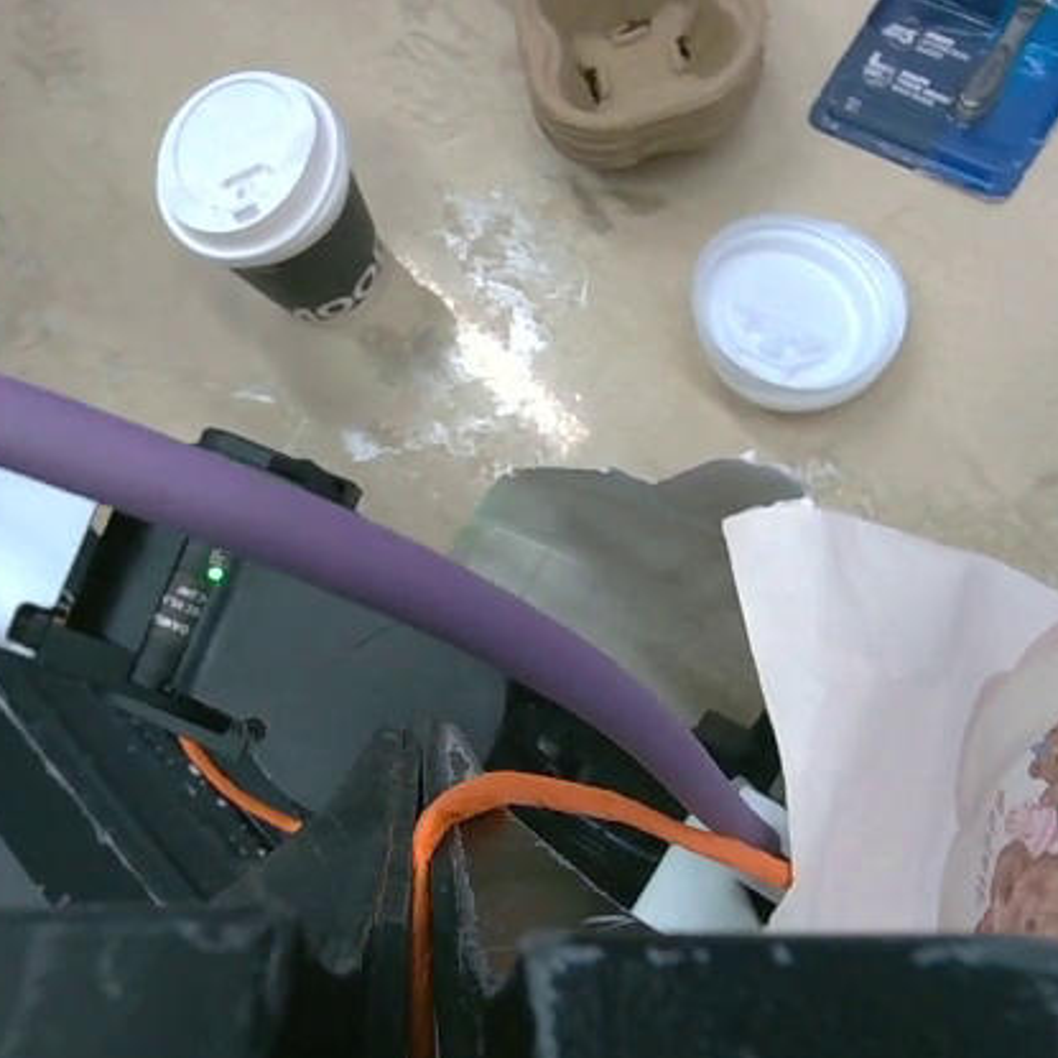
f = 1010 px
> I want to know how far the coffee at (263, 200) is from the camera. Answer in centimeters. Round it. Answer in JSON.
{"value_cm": 43}
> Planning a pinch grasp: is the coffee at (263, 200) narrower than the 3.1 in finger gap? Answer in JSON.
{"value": false}
